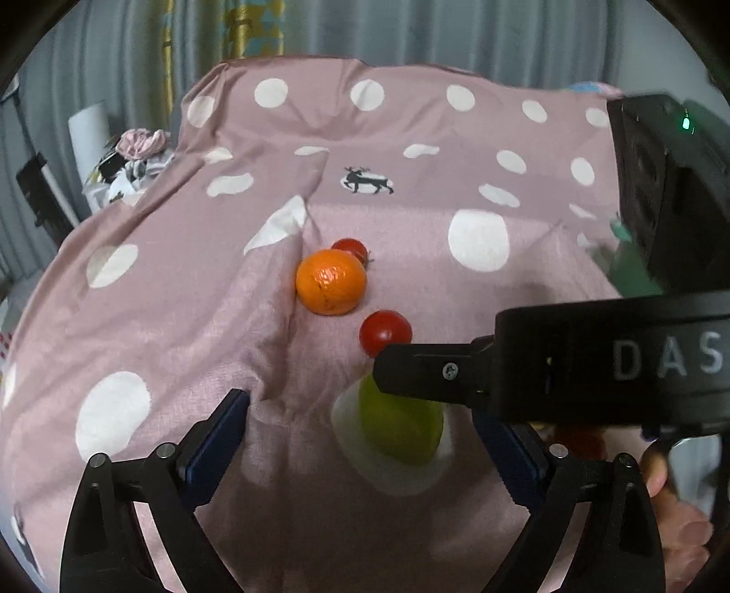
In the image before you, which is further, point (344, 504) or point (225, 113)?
point (225, 113)

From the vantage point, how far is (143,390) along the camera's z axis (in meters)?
0.129

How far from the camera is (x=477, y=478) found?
0.113 m

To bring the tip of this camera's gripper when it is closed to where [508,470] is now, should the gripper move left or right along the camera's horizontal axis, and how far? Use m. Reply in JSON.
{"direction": "right", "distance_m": 0.047}

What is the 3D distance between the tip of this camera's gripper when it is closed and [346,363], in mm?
29

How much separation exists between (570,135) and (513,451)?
733 mm

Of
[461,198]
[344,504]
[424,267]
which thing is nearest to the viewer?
[344,504]

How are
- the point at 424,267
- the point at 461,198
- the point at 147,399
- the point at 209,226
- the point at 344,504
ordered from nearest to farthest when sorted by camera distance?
the point at 344,504 → the point at 147,399 → the point at 424,267 → the point at 209,226 → the point at 461,198

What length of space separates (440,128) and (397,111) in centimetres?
9.2

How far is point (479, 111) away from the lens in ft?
1.484

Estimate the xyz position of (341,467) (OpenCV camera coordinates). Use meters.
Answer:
(-0.009, 0.072, 0.116)

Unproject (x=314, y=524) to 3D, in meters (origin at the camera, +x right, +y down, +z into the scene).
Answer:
(-0.021, 0.091, 0.094)

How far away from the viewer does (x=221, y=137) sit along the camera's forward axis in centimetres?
42.2

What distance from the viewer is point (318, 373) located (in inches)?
5.91

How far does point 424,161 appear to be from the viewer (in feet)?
1.363

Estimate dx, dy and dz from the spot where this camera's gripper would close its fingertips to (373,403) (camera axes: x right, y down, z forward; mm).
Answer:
(5, 4, -16)

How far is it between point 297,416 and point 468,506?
95 millimetres

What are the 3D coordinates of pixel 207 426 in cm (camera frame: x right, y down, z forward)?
(-5.2, 3.9, 7.8)

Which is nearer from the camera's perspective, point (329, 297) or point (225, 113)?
point (329, 297)

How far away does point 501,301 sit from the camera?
0.663 ft

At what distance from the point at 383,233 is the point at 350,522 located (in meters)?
0.210

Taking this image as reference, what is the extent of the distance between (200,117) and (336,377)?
0.557 m

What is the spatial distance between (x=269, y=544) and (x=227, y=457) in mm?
47

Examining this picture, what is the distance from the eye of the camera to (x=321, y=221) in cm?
22.9

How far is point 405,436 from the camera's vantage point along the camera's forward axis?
107 mm

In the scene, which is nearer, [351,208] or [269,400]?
[269,400]

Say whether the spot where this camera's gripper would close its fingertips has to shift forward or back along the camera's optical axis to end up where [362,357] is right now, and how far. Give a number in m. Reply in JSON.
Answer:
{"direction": "forward", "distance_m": 0.032}
